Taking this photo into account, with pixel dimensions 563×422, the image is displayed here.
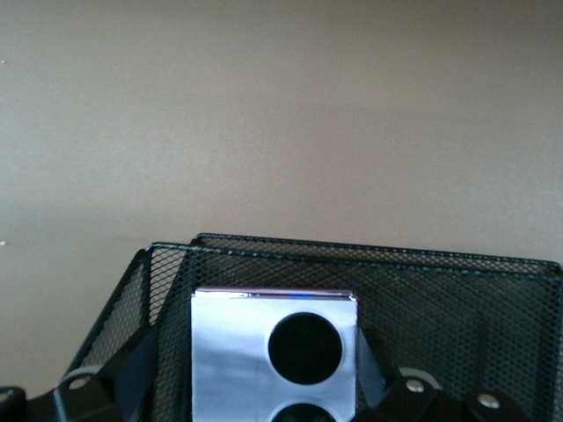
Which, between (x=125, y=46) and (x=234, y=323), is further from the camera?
(x=125, y=46)

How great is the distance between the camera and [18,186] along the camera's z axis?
0.25 meters

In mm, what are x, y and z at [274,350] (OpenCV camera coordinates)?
(-4, 61, 151)

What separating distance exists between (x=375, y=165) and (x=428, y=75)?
0.07 metres

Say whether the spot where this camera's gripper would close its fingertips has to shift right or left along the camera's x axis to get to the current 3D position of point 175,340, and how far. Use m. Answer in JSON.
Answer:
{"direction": "left", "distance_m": 0.057}

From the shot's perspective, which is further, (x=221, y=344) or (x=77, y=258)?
(x=77, y=258)

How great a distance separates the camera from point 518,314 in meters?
0.22

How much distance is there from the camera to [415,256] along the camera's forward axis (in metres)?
0.23

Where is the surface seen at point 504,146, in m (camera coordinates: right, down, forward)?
(0.146, -0.044, 0.223)

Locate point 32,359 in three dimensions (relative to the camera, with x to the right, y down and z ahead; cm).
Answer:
(-18.5, 10.8, 24.8)

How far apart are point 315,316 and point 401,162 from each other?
0.425 ft

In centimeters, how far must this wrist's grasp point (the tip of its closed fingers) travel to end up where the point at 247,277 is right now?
7.3

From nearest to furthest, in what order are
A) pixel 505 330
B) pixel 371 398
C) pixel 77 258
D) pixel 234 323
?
pixel 371 398 → pixel 234 323 → pixel 505 330 → pixel 77 258

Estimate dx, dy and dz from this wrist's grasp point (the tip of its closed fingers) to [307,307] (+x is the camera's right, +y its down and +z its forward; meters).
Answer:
(0.021, -0.018, -0.014)

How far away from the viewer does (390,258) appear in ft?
0.74

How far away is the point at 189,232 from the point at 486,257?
0.20 metres

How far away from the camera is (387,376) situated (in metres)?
0.11

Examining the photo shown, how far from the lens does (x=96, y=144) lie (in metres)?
0.24

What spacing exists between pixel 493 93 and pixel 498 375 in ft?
0.62

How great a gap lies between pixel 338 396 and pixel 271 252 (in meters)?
0.10

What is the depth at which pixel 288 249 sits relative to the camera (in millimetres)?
232

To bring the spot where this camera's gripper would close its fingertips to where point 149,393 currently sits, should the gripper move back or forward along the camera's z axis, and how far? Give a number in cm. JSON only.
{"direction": "forward", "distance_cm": 1.9}

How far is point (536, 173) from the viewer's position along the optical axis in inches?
8.74

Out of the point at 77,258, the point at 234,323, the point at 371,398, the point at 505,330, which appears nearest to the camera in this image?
the point at 371,398

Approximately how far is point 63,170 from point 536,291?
1.107ft

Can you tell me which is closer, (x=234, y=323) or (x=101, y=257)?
(x=234, y=323)

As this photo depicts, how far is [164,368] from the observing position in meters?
0.20
